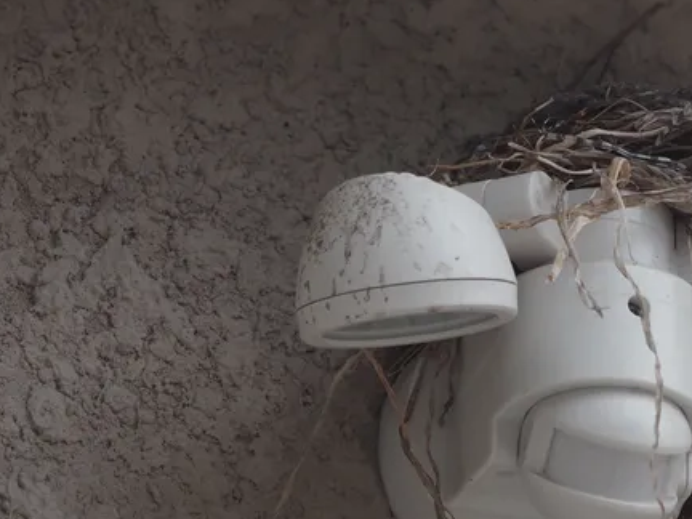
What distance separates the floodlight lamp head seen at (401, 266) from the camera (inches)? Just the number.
43.0

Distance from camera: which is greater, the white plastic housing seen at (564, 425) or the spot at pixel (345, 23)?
spot at pixel (345, 23)

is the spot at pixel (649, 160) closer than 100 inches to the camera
Yep

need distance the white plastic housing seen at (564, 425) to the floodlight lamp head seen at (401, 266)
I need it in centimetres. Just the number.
10.3

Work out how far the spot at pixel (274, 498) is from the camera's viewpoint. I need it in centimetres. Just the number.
124.3

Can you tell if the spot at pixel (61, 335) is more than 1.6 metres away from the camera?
Nope

